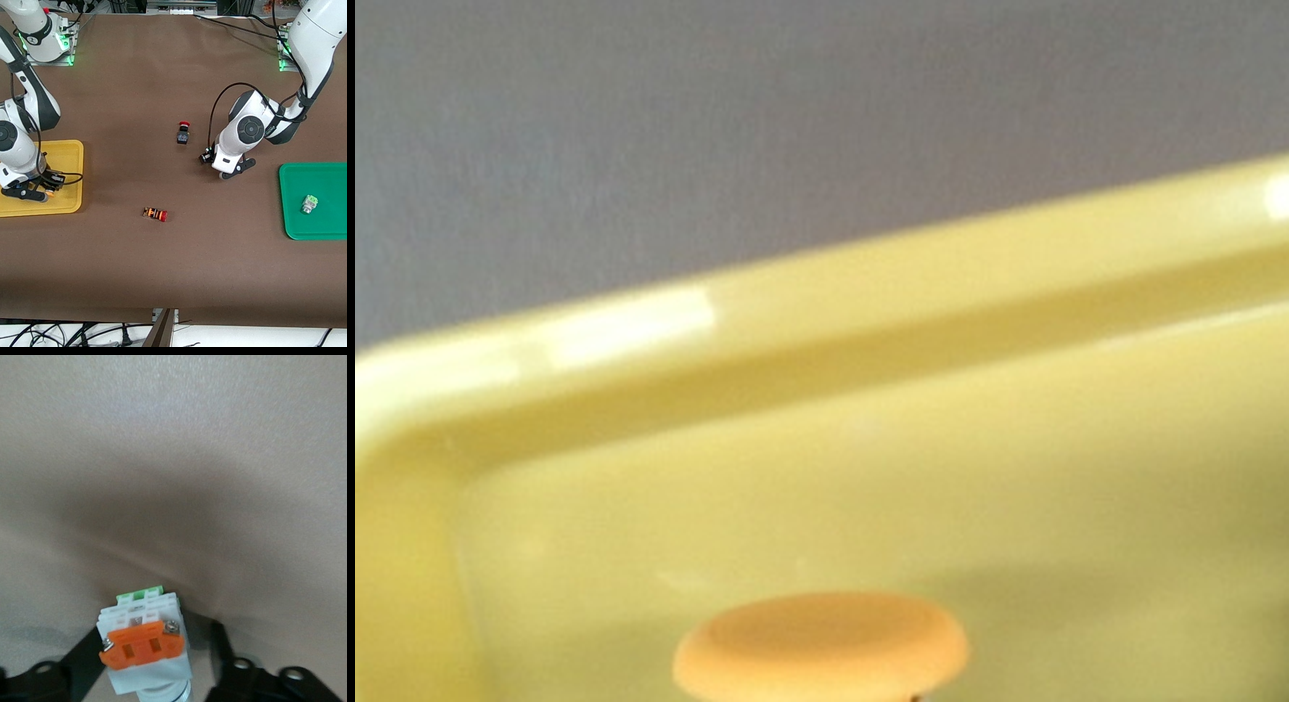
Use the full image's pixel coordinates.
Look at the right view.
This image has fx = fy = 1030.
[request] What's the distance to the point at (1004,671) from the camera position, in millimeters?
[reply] Roughly 195 mm
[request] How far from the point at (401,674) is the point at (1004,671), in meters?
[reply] Roughly 0.111 m
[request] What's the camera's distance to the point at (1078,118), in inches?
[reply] Roughly 7.8 in
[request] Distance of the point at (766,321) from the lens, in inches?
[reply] Roughly 6.7 in
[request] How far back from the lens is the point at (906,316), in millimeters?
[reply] Roughly 169 mm
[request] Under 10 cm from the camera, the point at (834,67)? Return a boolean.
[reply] False
